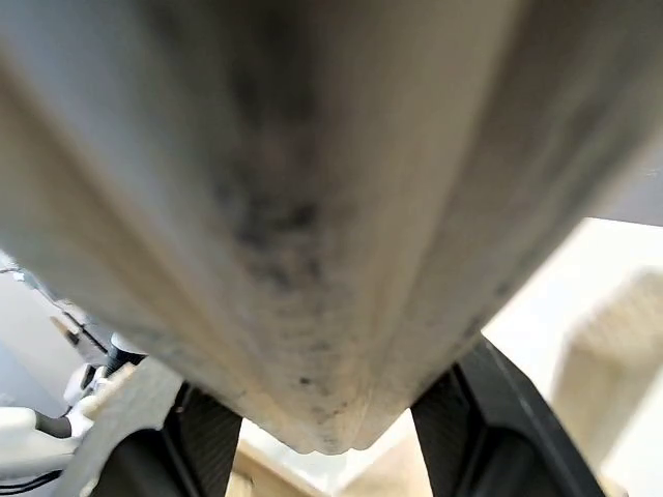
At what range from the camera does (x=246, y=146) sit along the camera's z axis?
32 millimetres

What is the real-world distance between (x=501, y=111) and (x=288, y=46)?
0.86 inches

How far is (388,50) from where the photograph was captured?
0.028m

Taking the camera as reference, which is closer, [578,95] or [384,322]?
[578,95]

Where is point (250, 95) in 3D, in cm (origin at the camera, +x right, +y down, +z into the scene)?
(-0.7, -1.6, 3.0)

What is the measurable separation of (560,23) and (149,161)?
43 millimetres

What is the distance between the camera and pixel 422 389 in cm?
7.1

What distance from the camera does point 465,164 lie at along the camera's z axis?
35 mm

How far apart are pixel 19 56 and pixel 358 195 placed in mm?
35

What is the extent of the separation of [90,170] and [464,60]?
0.041 m

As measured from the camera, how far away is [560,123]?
0.033 metres

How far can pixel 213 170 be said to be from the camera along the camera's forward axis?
34mm

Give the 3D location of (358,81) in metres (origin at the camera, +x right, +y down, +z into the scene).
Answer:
(0.003, -0.017, 0.029)

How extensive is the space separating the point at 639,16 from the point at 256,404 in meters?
0.083

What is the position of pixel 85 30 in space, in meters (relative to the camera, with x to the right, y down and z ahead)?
(-0.022, -0.022, 0.028)

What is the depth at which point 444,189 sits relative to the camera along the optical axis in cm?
3.7

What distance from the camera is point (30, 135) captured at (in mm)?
32

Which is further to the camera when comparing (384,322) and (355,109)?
(384,322)

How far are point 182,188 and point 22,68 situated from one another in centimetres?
1.8

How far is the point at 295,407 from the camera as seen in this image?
7.0 centimetres

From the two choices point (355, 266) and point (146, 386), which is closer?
point (355, 266)
